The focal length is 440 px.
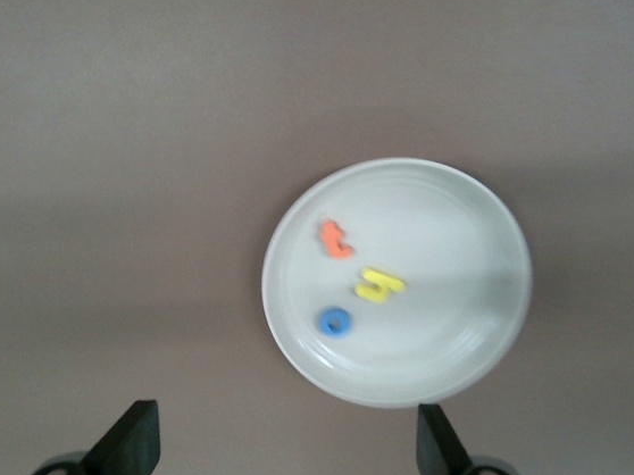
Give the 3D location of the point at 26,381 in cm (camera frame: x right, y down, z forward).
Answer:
(-25.7, 12.7, 38.4)

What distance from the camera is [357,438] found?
1.282 ft

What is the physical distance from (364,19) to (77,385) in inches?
14.92

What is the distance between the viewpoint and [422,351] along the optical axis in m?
0.360

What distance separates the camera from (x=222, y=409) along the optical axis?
1.269 ft

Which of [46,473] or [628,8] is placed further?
[628,8]

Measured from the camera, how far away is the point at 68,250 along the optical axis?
35.0cm

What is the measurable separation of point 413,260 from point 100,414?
31.0 cm

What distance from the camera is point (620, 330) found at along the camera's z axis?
354 millimetres

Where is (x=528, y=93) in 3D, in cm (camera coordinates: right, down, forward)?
(14.9, -10.1, 30.9)

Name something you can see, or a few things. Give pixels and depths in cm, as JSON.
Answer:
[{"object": "beige plate", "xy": [466, 353], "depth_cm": 35.1}]

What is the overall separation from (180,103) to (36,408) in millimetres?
304

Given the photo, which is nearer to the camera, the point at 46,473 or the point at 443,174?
the point at 46,473

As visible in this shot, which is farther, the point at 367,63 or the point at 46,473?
the point at 367,63

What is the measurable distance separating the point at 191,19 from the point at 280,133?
0.312 feet

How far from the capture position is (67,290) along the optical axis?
0.359 meters

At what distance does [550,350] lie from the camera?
361 mm

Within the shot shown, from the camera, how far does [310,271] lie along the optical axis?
345 millimetres
